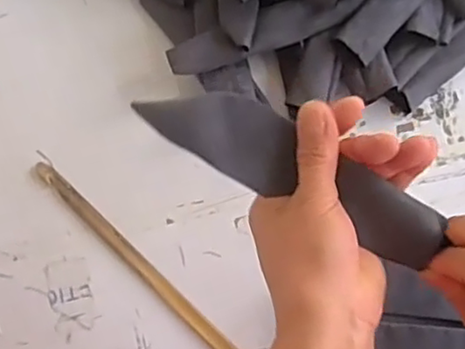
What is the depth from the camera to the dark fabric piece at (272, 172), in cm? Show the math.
Edges: (139, 101), (422, 270)
Physical size parallel to the image plane: about 18.3 cm
Size in pixels = sqrt((422 - 139)^2 + (270 - 101)^2) = 330 px
Focal length: about 630 px
Depth = focal length * physical size / size in pixels = 630 * 18.3 / 330 = 34.9 cm
